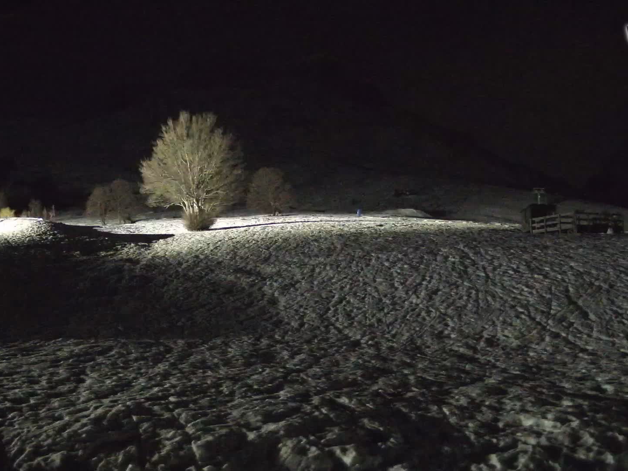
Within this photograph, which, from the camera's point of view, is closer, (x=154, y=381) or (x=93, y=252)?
(x=154, y=381)

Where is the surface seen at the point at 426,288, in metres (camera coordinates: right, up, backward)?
(3.56, -1.69, -15.45)

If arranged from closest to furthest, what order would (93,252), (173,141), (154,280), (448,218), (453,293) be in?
(453,293) < (154,280) < (93,252) < (173,141) < (448,218)

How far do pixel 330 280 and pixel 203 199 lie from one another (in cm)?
2903

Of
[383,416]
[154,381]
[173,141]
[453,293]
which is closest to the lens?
[383,416]

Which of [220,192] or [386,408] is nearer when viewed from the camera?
[386,408]

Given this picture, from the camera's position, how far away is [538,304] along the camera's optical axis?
13.3 meters

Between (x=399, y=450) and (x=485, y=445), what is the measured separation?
0.98 meters

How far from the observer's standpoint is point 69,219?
70676 millimetres

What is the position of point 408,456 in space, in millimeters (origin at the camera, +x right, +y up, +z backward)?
(992, -2307, -5094)

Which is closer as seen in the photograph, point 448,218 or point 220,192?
point 220,192

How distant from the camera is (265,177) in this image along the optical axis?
62109 mm

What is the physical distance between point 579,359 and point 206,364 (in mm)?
7192

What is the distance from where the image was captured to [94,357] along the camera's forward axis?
31.5ft

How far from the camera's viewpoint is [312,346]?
11.1m

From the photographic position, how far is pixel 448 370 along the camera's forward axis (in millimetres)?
8912

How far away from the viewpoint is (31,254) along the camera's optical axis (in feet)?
71.4

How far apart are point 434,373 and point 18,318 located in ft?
37.2

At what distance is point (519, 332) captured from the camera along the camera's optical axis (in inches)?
455

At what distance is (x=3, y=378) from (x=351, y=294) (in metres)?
9.77

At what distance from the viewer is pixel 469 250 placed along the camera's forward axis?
20.0 metres

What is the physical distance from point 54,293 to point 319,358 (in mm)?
10641

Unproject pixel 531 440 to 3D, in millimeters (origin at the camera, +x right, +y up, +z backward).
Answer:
(2428, -2281, -5404)
